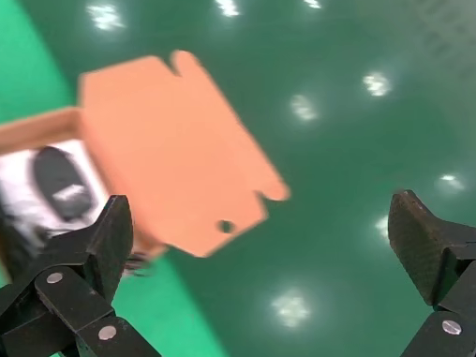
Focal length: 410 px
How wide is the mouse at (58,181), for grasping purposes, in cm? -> 5.9 centimeters
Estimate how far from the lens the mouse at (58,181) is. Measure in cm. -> 55.8 centimeters
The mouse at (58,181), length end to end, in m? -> 0.114 meters
